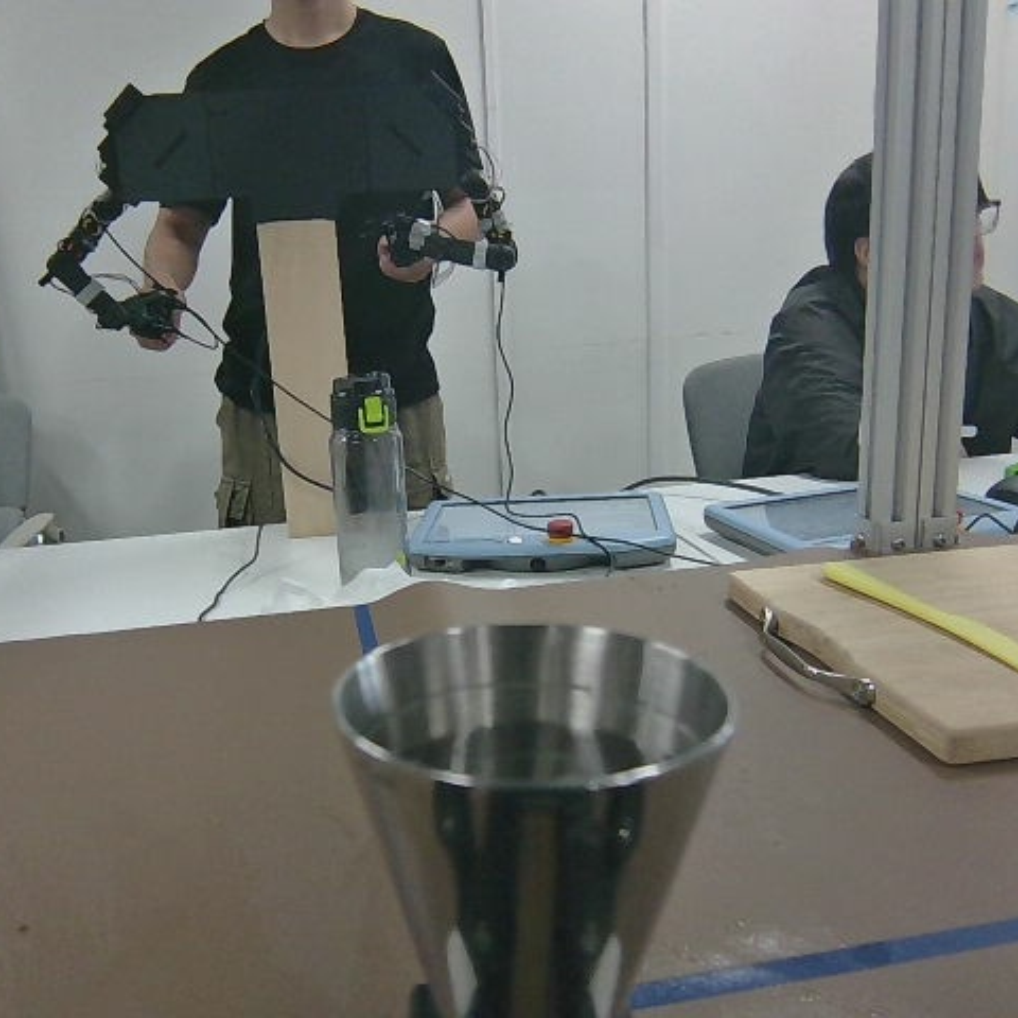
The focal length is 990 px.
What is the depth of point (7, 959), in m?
0.337
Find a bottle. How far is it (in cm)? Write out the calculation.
Pixel: (365, 440)
Opposite edges: (334, 480), (404, 474)
Size in pixels = sqrt((404 - 334)^2 + (480 - 474)^2) = 70 px
Actual size ≈ 6.6 cm
Depth = focal length * actual size / size in pixels = 990 * 6.6 / 70 = 93.3 cm
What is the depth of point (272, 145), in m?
1.166
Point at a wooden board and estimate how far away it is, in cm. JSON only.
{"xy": [972, 711], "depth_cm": 43.2}
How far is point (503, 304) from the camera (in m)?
2.570
